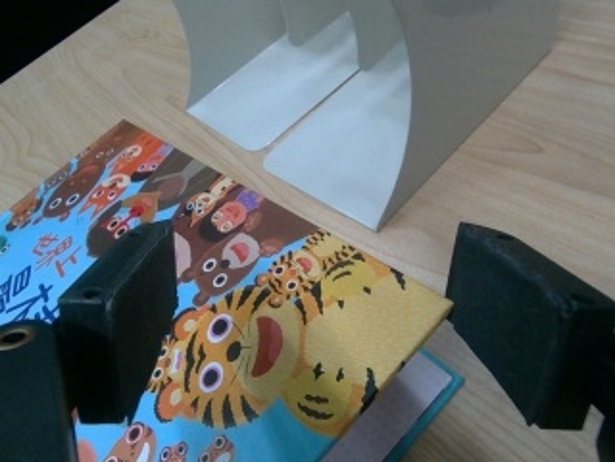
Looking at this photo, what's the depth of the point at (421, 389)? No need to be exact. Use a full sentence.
The camera is separated from the point at (421, 389) by 14 cm.

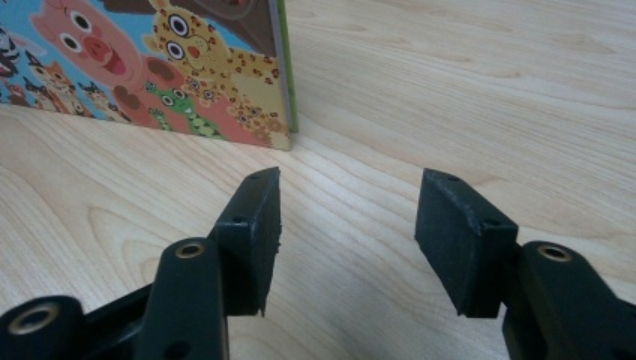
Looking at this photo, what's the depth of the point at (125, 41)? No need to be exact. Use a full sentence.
The camera is separated from the point at (125, 41) by 16 cm.

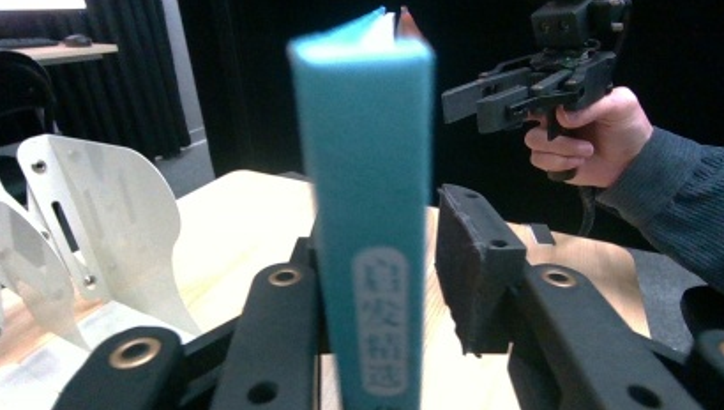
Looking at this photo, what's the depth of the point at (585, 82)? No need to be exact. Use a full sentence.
The camera is separated from the point at (585, 82) by 27 cm.

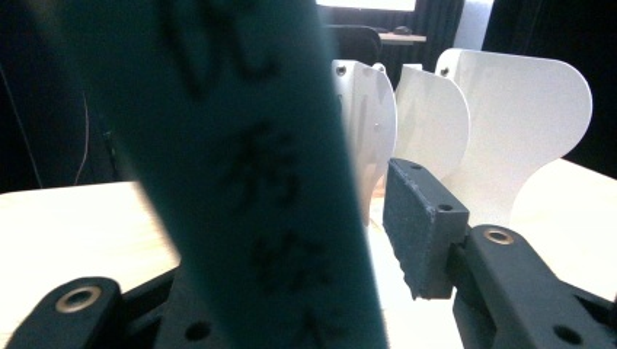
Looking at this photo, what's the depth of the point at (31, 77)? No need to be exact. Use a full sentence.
The camera is separated from the point at (31, 77) by 103 cm.

